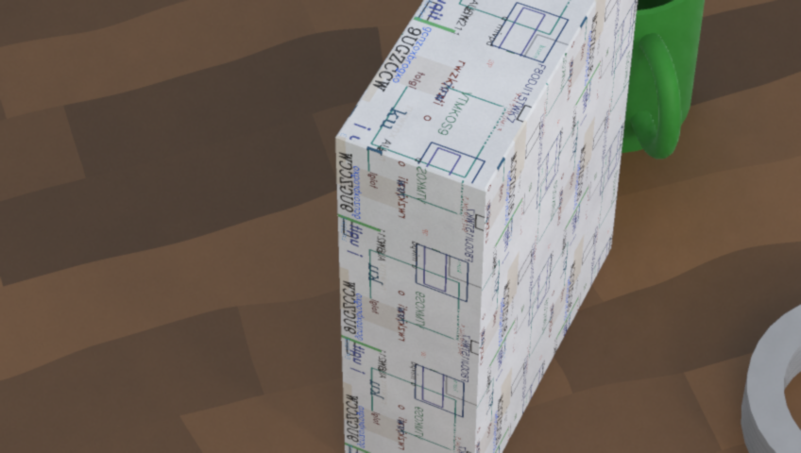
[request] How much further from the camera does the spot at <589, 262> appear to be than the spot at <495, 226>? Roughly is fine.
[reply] It's 18 centimetres deeper.
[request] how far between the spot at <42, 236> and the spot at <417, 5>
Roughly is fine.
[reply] They're about 22 centimetres apart.
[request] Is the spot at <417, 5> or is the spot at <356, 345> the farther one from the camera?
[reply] It's the spot at <417, 5>.
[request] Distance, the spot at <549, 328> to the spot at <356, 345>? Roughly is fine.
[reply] My estimate is 11 centimetres.
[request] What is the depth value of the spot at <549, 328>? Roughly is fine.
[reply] The camera is 107 centimetres from the spot at <549, 328>.
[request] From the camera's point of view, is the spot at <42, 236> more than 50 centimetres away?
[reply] Yes.
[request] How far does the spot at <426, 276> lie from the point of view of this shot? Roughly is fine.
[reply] I'd estimate 94 centimetres.
